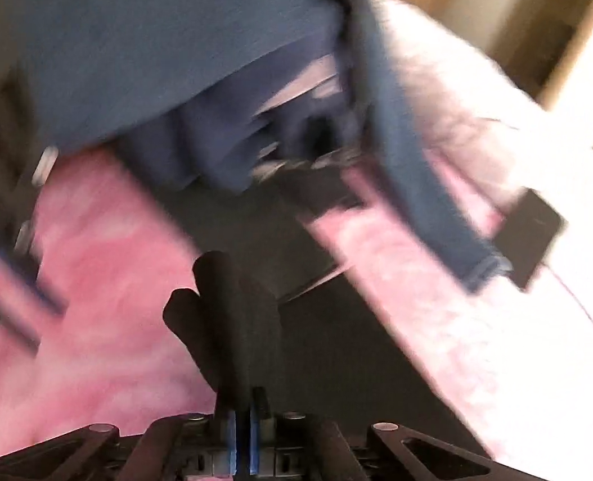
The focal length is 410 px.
Need depth of the spot at pixel column 456, row 45 from the camera.
A: 29.8cm
B: 54.1cm
Answer:
B: 54.1cm
Camera-to-spot at pixel column 309, row 275 range?
A: 31.3cm
B: 70.1cm
C: 20.9cm
D: 46.8cm
Answer:
A: 31.3cm
From the camera's point of view, is the spot at pixel column 259, row 227 or the spot at pixel column 534, row 151 farther away?
A: the spot at pixel column 259, row 227
B: the spot at pixel column 534, row 151
Answer:
B: the spot at pixel column 534, row 151
From where the camera sits, does the spot at pixel column 295, row 177 lie nearer than the spot at pixel column 94, row 263?
A: Yes
B: No
Answer:
B: No
